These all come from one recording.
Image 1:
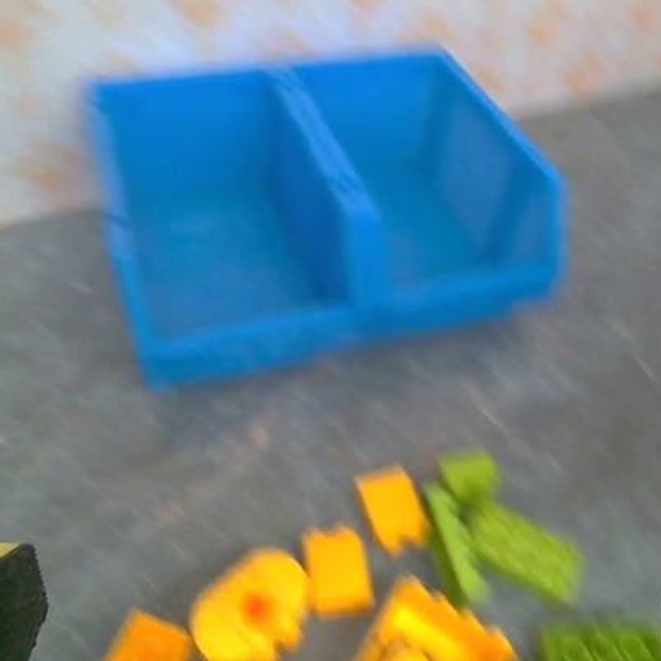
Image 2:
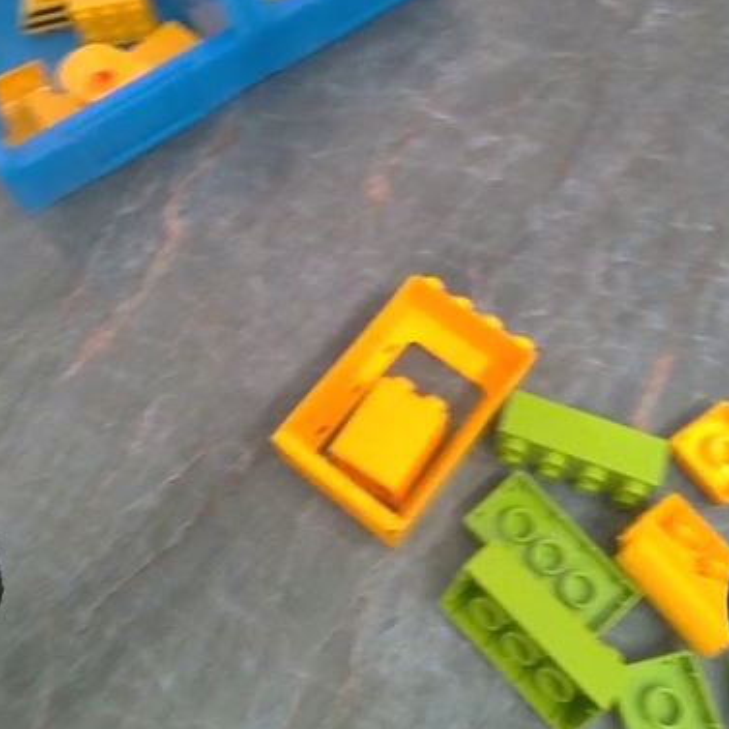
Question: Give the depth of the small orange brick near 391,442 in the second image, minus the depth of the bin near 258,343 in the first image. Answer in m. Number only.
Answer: -0.111

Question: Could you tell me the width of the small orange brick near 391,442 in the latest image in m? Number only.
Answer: 0.037

